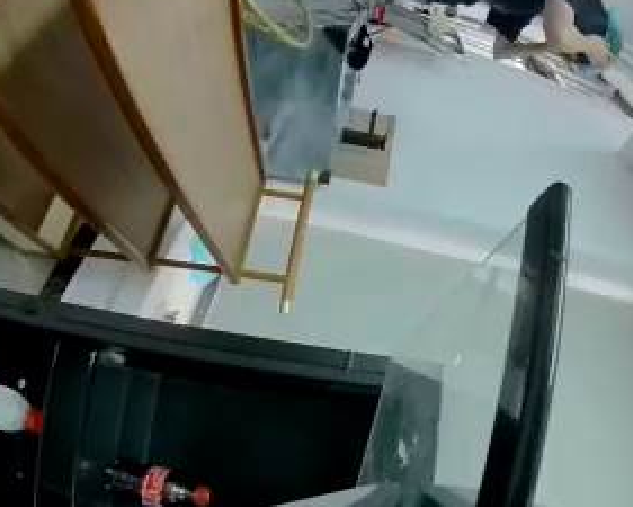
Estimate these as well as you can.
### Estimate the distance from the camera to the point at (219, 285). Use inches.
47.7

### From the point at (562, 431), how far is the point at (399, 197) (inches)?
41.2

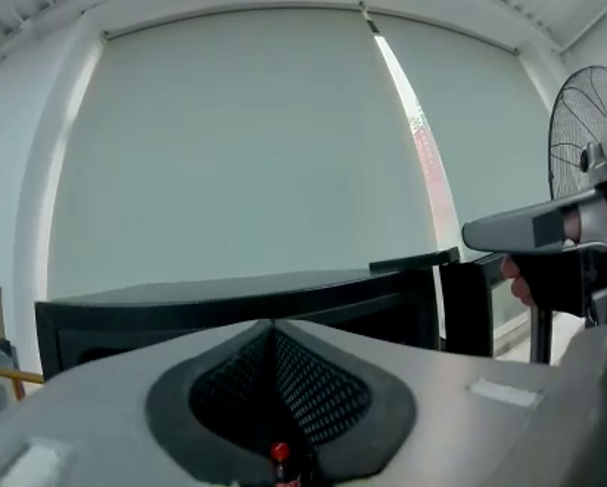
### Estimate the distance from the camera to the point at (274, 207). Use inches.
31.2

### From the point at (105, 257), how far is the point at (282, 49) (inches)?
50.3

